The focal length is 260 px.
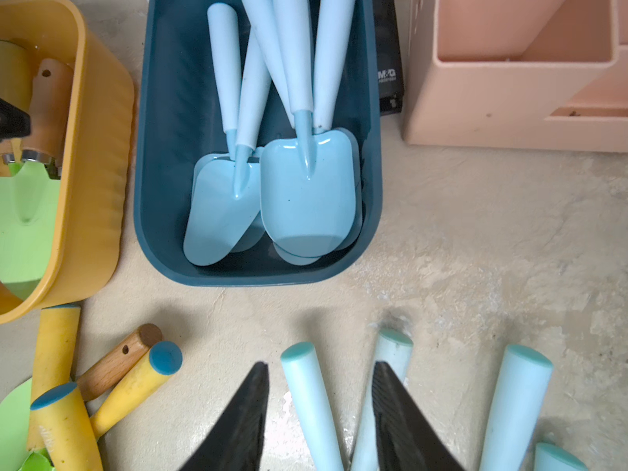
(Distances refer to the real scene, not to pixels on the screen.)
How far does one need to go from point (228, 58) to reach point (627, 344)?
37.3 cm

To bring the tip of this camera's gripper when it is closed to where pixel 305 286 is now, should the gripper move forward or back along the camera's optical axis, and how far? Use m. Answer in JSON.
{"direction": "forward", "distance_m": 0.130}

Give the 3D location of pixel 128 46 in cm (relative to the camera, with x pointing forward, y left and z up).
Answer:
(28.4, 19.8, 18.8)

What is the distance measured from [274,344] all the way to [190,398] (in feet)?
0.274

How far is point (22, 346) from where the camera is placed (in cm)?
26.2

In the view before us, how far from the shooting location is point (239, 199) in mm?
225

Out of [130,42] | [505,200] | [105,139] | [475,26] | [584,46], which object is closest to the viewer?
[584,46]

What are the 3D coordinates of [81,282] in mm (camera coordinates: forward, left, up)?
(215, 185, -35)

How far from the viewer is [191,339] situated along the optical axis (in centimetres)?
23.4

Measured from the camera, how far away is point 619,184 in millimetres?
198

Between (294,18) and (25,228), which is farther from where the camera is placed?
(25,228)

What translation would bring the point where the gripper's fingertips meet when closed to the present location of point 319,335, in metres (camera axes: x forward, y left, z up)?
(0.123, -0.002, -0.027)

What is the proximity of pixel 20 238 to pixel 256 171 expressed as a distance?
0.218 metres

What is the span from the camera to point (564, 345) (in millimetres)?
191

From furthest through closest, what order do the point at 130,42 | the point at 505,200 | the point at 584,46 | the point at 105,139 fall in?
the point at 130,42
the point at 105,139
the point at 505,200
the point at 584,46

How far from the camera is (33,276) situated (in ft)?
0.758

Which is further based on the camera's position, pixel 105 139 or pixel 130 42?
pixel 130 42

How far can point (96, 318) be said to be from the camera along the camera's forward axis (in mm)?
250

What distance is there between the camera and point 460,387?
19.8 centimetres

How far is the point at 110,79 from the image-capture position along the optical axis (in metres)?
0.237

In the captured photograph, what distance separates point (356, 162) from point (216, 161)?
12.3 centimetres

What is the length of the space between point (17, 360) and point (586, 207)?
0.517 m

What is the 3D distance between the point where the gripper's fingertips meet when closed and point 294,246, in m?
0.114

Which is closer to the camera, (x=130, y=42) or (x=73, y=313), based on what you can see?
(x=73, y=313)

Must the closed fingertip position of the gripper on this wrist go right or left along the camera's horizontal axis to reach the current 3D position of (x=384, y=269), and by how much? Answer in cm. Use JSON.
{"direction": "right", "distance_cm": 5.5}

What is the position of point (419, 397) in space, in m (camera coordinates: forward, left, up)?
(0.201, -0.081, -0.116)

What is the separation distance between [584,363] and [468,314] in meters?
0.083
